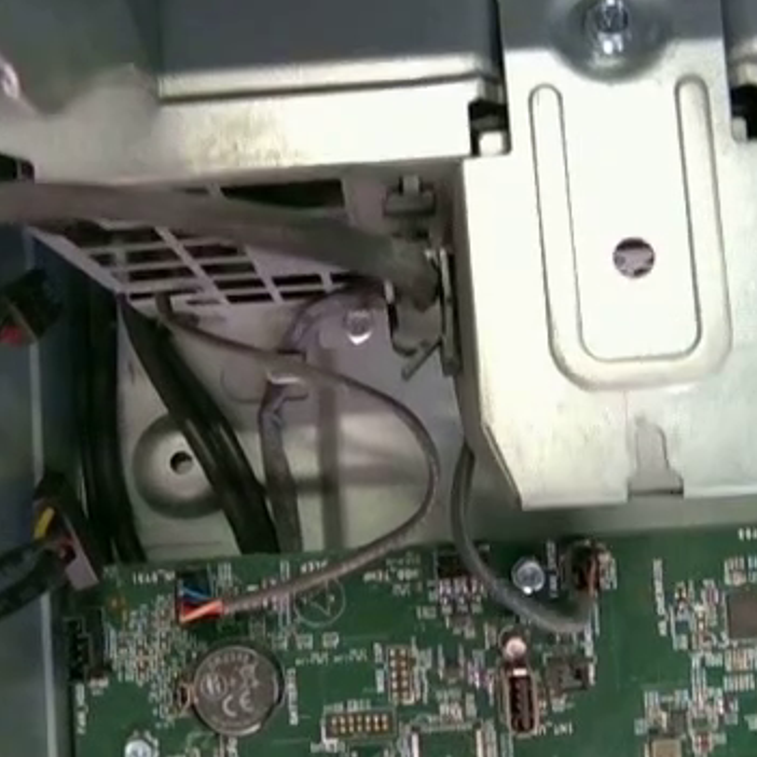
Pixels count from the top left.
<question>Determine whether the coin battery is wider than 1.2cm. Yes or no?</question>
<answer>Yes</answer>
<question>which is deeper the metal drive cage or the coin battery
Tell me briefly.</question>
<answer>I'd go with the coin battery.</answer>
